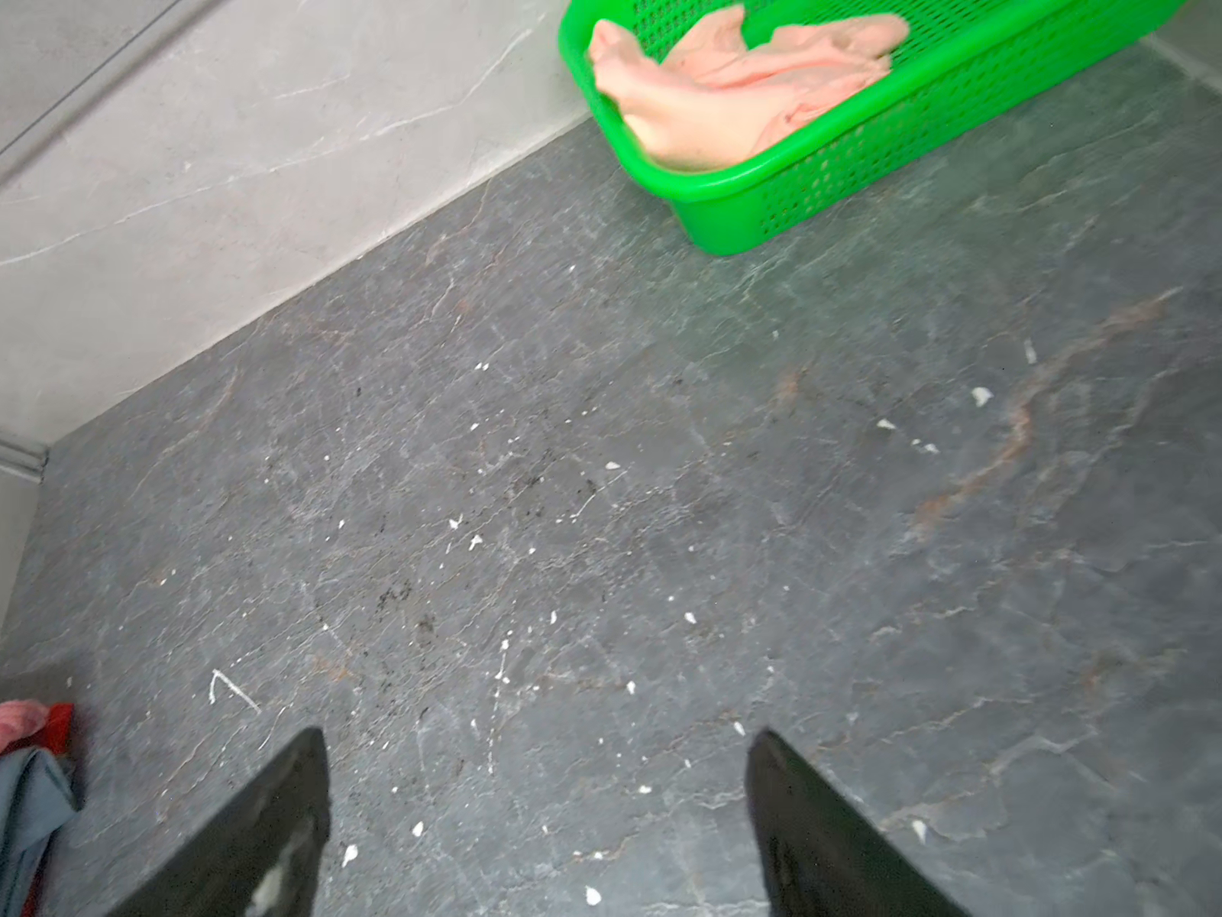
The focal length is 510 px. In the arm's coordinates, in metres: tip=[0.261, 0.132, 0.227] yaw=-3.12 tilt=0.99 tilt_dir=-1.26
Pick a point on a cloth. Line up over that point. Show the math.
Cloth: pixel (712, 106)
Spot straight below the gripper: (697, 737)
Error right in the picture ≈ 0.067 m
Error up in the picture ≈ 0.313 m
Picture right, in the arm's axes = (cos(yaw), sin(yaw)) = (cos(-3.12), sin(-3.12)) = (-1.000, -0.022)
Picture up, in the arm's axes = (-sin(yaw), cos(yaw)) = (0.022, -1.000)
Move = error right × picture right + error up × picture up = 0.067 × (-1.000, -0.022) + 0.313 × (0.022, -1.000) = (-0.060, -0.314) m
Target = tip + move = (0.261, 0.132) + (-0.060, -0.314) = (0.201, -0.182) m
Length of the move = √((-0.060)² + (-0.314)²) = 0.320 m
Lined up to begin with (within 0.02 m)? 0.320 ≥ 0.02, so no
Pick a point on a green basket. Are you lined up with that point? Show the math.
Green basket: pixel (987, 52)
Spot straight below the gripper: (697, 737)
Error right in the picture ≈ 0.207 m
Error up in the picture ≈ 0.307 m
Picture right, in the arm's axes = (cos(yaw), sin(yaw)) = (cos(-3.12), sin(-3.12)) = (-1.000, -0.022)
Picture up, in the arm's axes = (-sin(yaw), cos(yaw)) = (0.022, -1.000)
Move = error right × picture right + error up × picture up = 0.207 × (-1.000, -0.022) + 0.307 × (0.022, -1.000) = (-0.200, -0.312) m
Target = tip + move = (0.261, 0.132) + (-0.200, -0.312) = (0.061, -0.180) m
Length of the move = √((-0.200)² + (-0.312)²) = 0.371 m
Lined up (within 0.02 m)? 0.371 ≥ 0.02, so no
